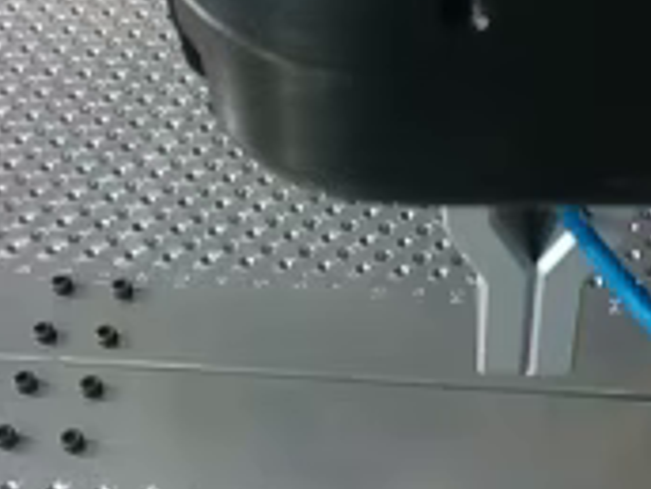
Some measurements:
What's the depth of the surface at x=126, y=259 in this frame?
Estimated at 60.4 centimeters.
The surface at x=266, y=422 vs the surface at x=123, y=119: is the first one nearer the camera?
yes
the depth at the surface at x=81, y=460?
It's 52.2 centimeters away.
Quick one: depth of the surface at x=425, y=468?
Somewhere near 50.7 centimeters.
